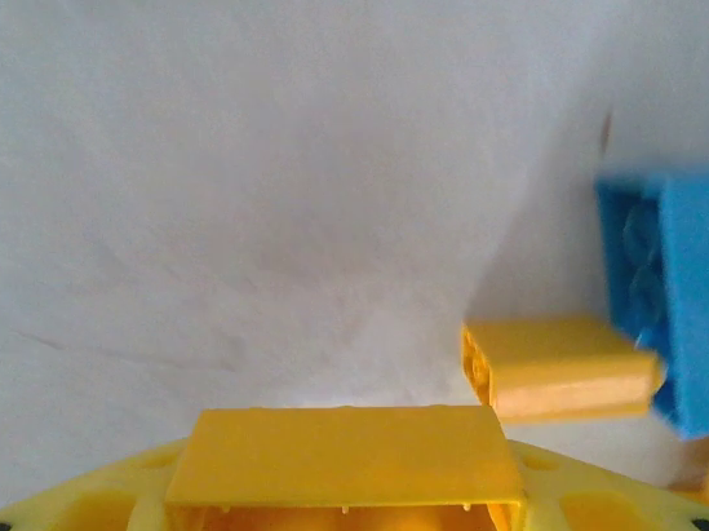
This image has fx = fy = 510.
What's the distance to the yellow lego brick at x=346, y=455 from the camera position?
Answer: 0.072m.
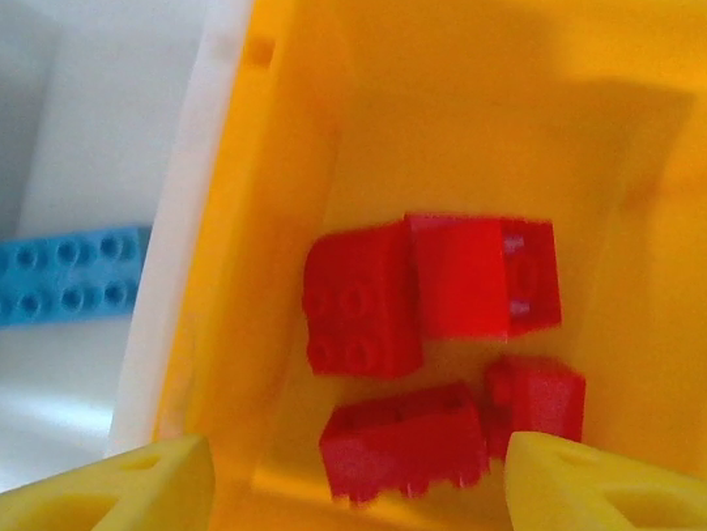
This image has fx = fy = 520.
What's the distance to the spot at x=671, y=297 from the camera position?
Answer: 0.130m.
